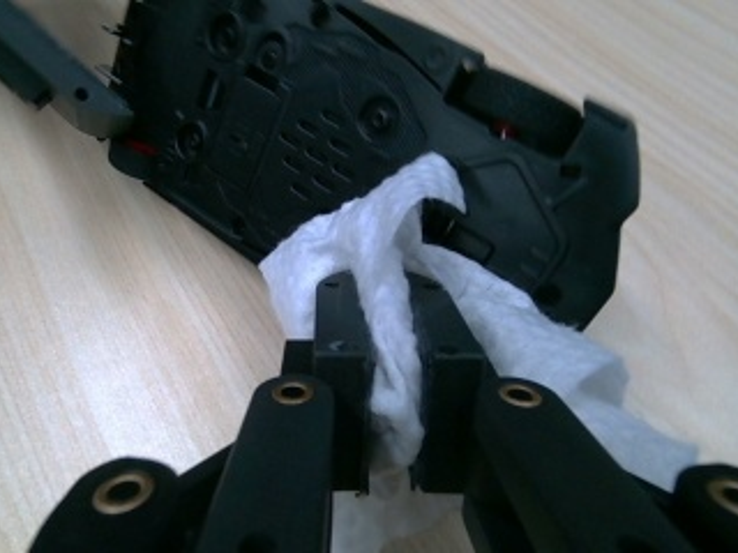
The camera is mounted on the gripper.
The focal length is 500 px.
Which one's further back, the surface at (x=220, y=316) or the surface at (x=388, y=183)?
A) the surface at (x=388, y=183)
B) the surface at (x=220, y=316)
B)
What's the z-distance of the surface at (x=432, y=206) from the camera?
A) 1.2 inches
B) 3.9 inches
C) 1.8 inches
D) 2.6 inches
B)
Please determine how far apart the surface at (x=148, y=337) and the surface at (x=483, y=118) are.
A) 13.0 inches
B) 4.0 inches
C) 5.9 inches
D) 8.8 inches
B)
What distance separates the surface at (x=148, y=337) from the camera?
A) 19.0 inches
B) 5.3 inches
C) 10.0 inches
B)
